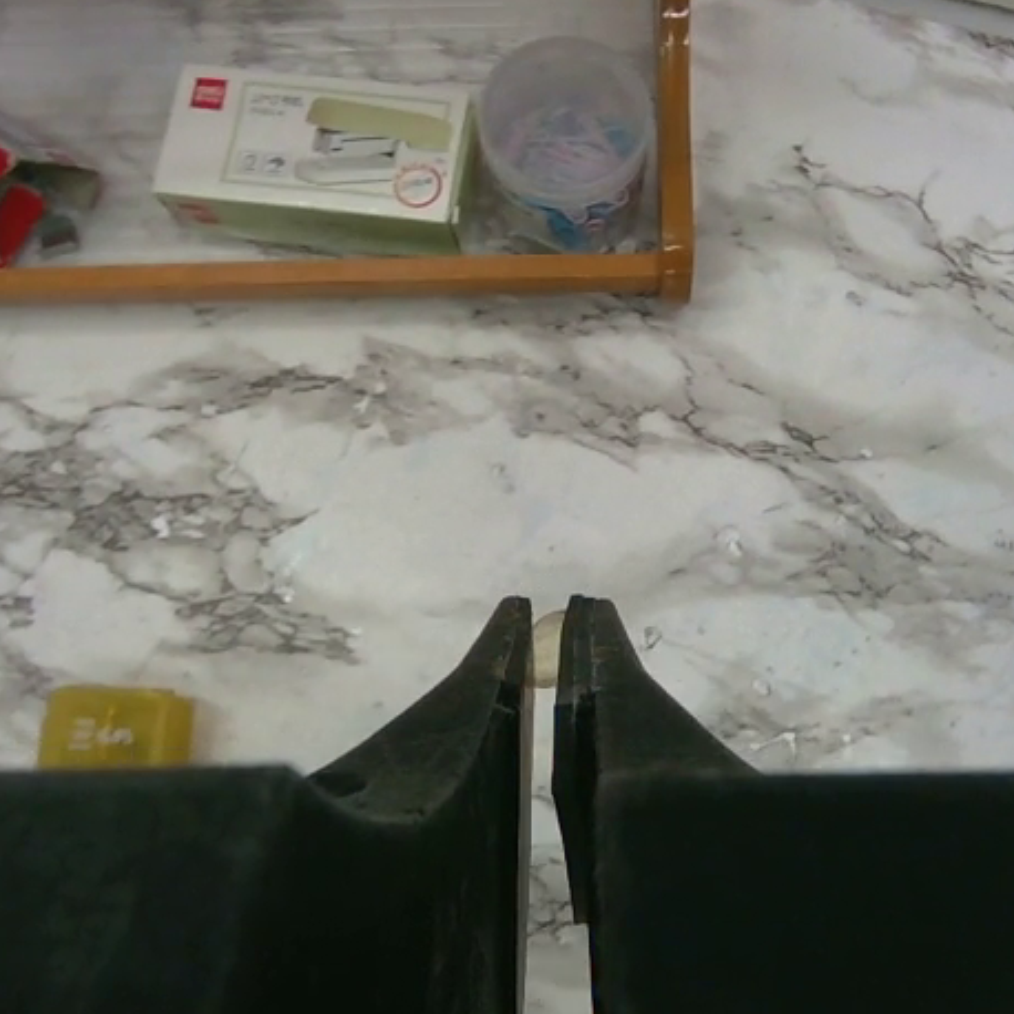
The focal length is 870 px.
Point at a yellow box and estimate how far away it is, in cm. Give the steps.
Position in the image: (96, 725)
Opposite edges: (43, 727), (191, 727)
Apparent size = 191 - 43 = 148 px
Real size: about 4.5 cm
Distance from the camera = focal length * real size / apparent size = 870 * 4.5 / 148 = 26.5 cm
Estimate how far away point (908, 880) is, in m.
0.032
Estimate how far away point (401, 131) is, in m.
0.312
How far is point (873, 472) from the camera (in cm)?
31.6
